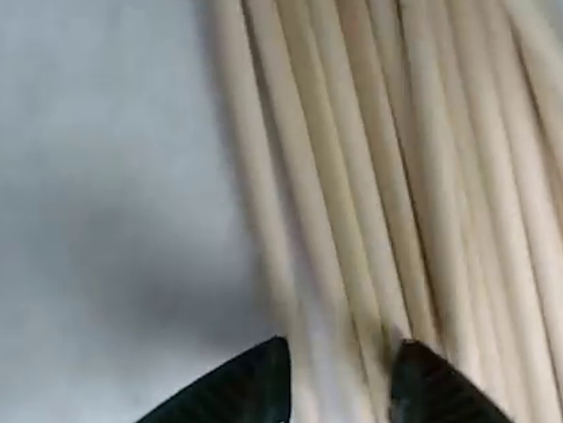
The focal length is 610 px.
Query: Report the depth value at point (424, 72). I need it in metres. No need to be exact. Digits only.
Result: 0.12
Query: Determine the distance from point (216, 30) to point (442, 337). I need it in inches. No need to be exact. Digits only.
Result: 3
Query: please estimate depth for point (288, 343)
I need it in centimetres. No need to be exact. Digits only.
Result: 13
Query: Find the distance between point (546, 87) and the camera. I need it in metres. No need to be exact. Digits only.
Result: 0.12
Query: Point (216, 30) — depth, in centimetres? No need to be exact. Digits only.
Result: 12
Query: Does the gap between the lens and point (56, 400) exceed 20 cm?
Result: No.
